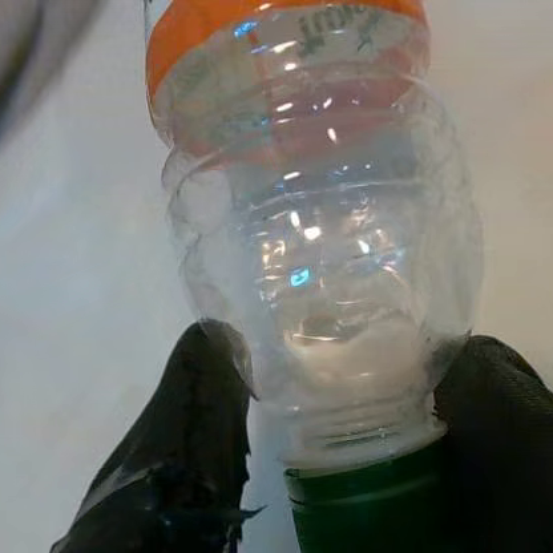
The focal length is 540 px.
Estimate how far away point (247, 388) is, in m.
0.087
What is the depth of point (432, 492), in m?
0.078
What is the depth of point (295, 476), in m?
0.082
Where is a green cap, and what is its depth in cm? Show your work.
Pixel: (367, 533)
Edges: (298, 538), (450, 508)
Span in the image = sqrt((450 - 298)^2 + (538 - 508)^2) = 155 px
Physical span: about 2.3 cm
Distance = focal length * physical span / span in the image = 540 * 2.3 / 155 = 8.0 cm
